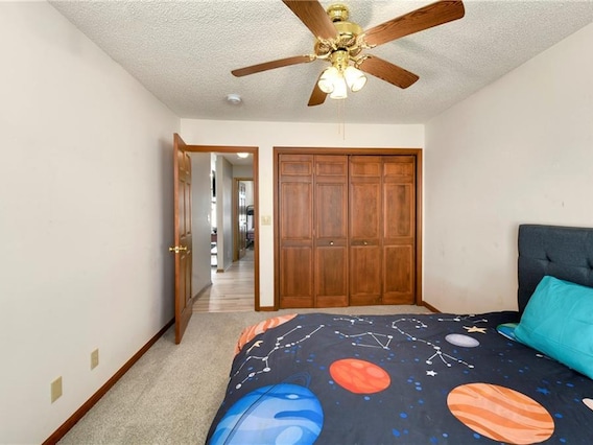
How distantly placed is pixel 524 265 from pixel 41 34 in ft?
10.8

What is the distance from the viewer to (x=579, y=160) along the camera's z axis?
5.43 feet

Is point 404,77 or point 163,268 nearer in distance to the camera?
point 404,77

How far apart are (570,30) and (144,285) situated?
12.3ft

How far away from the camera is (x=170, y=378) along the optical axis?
86.5 inches

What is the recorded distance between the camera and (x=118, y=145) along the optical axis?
222 cm

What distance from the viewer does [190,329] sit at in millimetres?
3093

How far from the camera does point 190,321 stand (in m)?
3.32

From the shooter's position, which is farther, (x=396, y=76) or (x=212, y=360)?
(x=212, y=360)

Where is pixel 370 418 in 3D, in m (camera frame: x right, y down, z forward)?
(0.24, 0.65, 0.89)

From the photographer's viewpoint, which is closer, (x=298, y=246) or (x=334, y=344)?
(x=334, y=344)

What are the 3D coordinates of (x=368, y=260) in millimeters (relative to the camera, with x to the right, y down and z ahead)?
(980, 518, 3677)

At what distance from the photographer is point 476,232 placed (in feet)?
8.49

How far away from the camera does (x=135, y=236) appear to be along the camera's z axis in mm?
2447

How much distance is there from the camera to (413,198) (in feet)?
12.1

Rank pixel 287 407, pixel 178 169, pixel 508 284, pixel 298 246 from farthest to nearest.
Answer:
pixel 298 246
pixel 178 169
pixel 508 284
pixel 287 407

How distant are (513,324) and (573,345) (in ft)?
1.53

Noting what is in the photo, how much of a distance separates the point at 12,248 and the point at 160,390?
135 centimetres

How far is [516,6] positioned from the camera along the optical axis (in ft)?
4.91

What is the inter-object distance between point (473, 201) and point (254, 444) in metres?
2.75

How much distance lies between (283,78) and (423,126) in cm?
222

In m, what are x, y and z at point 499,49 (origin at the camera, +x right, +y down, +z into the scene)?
(1.46, -1.24, 1.89)

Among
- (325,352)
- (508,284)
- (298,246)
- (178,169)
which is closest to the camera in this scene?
(325,352)
